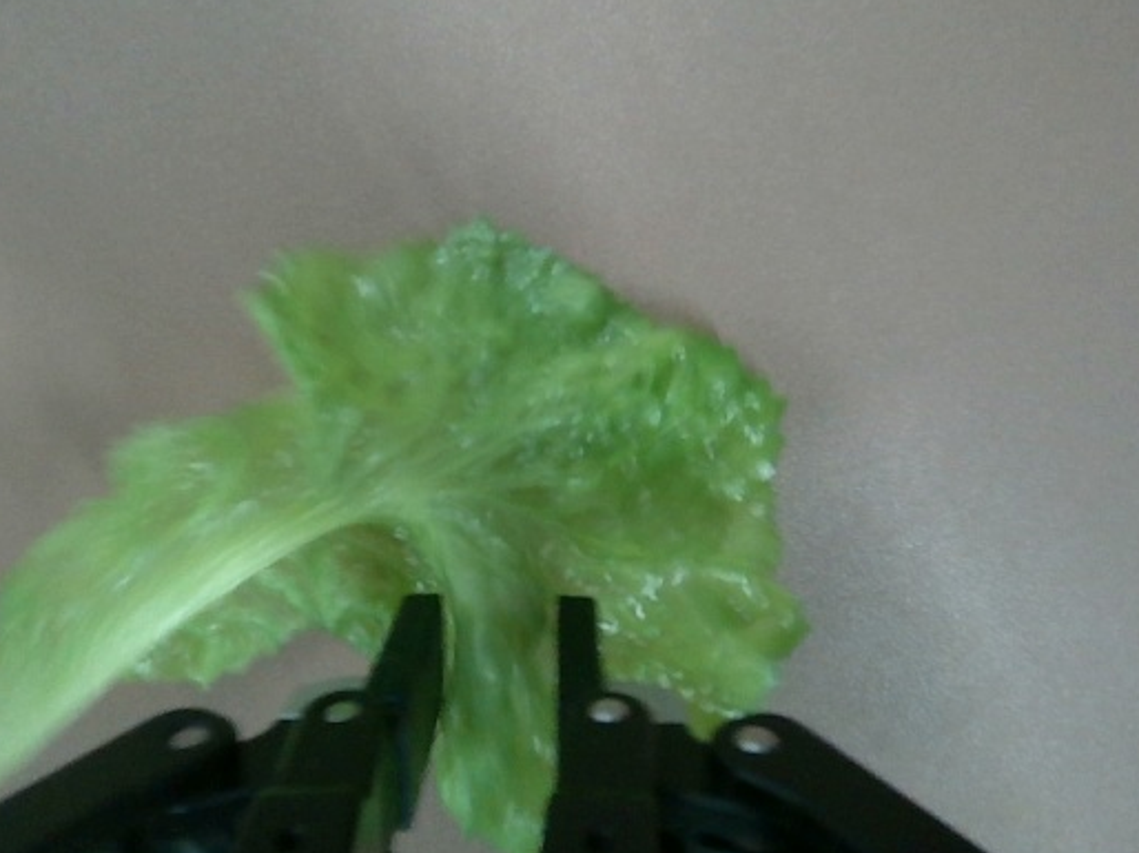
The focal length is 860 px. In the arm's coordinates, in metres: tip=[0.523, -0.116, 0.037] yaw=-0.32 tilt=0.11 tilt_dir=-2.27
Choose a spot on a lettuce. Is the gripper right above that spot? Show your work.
Lettuce: at (490, 439)
Where the gripper would land: (496, 679)
Offset right in the image ≈ -0.001 m
Offset up in the image ≈ 0.044 m
Image right, in the arm's axes = (cos(yaw), sin(yaw)) = (cos(-0.32), sin(-0.32)) = (0.949, -0.315)
Image up, in the arm's axes = (-sin(yaw), cos(yaw)) = (0.315, 0.949)
Move = offset right × image right + offset up × image up = -0.001 × (0.949, -0.315) + 0.044 × (0.315, 0.949) = (0.013, 0.042) m
Target = tip + move = (0.523, -0.116) + (0.013, 0.042) = (0.536, -0.074) m
Distance to move = √(0.013² + 0.042²) = 0.044 m
Lined up (within 0.02 m)? 0.044 ≥ 0.02, so no
